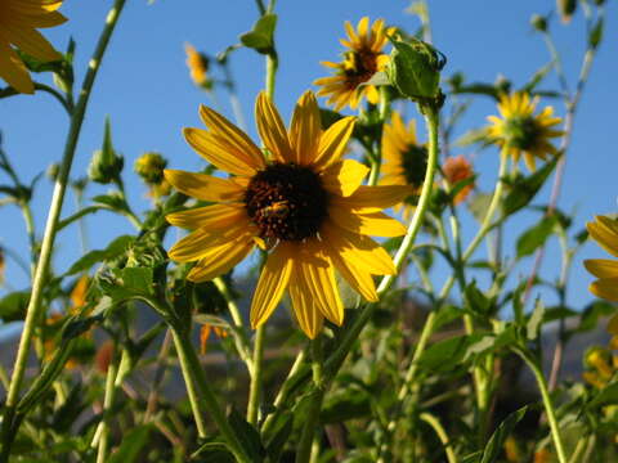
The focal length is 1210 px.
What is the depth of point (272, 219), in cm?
45.8
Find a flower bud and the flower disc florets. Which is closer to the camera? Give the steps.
Flower bud: pixel (106, 161), depth ≈ 58.3 cm
Flower disc florets: pixel (286, 202), depth ≈ 45.1 cm
Compare the depths: 45.1 < 58.3
Closer: flower disc florets
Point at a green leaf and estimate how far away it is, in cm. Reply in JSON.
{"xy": [102, 255], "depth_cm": 55.5}
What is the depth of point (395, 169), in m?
0.72
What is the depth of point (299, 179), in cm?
45.5
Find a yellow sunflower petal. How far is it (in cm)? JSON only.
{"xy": [272, 283], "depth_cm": 45.1}
